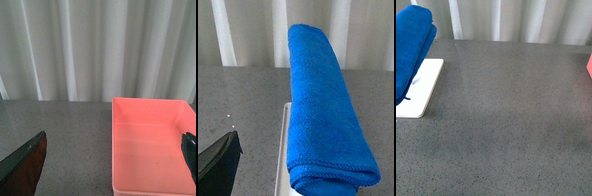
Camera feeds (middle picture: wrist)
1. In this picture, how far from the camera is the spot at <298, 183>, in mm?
276 millimetres
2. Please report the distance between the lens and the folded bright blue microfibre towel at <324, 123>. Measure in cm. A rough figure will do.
32 centimetres
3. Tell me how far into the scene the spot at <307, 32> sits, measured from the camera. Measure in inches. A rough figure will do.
20 inches
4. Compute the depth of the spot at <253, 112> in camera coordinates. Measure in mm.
576 millimetres
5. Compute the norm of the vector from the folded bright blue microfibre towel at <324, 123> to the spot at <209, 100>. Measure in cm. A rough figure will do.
37 centimetres
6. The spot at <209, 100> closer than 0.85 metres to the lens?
yes
